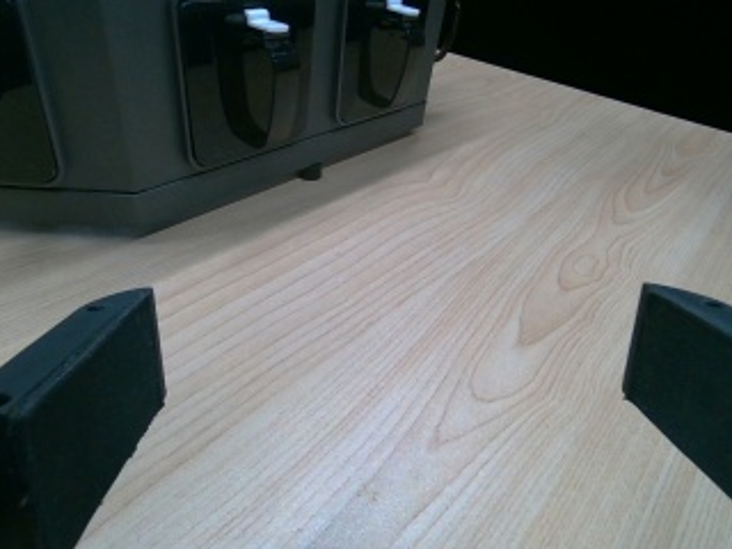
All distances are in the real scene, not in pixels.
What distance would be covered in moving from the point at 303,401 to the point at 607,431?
0.400ft

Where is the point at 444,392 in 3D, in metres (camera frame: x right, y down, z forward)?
(0.032, 0.049, 0.207)

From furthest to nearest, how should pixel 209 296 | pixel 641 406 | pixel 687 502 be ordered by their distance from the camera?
1. pixel 209 296
2. pixel 687 502
3. pixel 641 406

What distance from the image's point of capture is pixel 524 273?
28.4cm

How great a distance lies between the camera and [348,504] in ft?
0.535

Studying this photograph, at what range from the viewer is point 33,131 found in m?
0.217

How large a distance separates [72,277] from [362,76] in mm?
216

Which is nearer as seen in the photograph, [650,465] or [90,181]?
[650,465]

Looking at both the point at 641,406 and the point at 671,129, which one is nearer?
the point at 641,406

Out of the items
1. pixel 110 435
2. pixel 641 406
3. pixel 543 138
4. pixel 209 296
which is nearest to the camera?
pixel 110 435

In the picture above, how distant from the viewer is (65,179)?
0.775 feet

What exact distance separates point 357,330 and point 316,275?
44mm

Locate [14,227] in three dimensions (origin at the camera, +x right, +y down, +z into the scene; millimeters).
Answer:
(-192, -26, 261)

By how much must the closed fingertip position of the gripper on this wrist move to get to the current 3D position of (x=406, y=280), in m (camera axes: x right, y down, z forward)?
(0.017, -0.005, 0.152)

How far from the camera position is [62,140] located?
0.224 meters

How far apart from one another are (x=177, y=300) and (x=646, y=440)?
21.0 cm

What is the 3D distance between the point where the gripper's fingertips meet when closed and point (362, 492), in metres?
0.085

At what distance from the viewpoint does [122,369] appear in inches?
3.08

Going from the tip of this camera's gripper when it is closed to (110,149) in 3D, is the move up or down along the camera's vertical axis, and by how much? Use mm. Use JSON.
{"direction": "up", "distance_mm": 67}

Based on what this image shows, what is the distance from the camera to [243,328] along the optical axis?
0.222 meters

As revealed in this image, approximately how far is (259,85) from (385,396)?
0.167 metres

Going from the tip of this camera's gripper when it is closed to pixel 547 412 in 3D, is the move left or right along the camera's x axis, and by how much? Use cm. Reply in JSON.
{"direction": "right", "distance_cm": 7.0}

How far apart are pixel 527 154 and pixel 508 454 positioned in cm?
30.1

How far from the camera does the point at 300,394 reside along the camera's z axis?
7.74 inches

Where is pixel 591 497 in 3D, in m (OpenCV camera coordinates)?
(0.079, 0.079, 0.178)

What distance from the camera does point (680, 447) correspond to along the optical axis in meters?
0.088

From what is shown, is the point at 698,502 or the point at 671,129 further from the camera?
the point at 671,129
